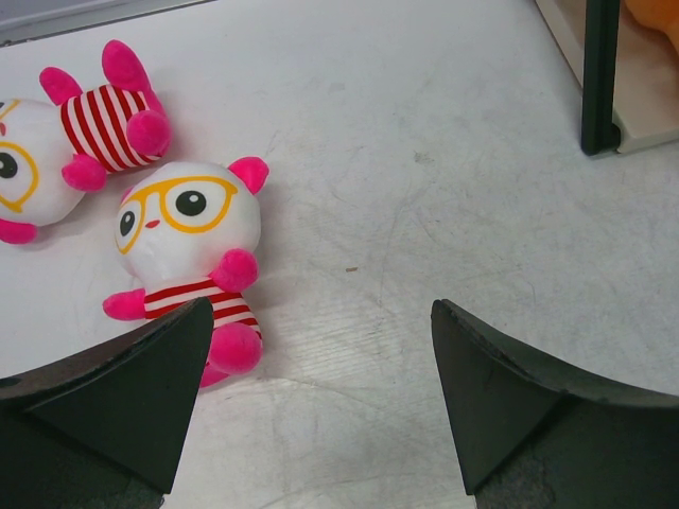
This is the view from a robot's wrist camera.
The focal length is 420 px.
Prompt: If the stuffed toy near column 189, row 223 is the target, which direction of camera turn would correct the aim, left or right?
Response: left

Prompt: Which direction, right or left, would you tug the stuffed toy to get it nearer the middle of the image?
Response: right

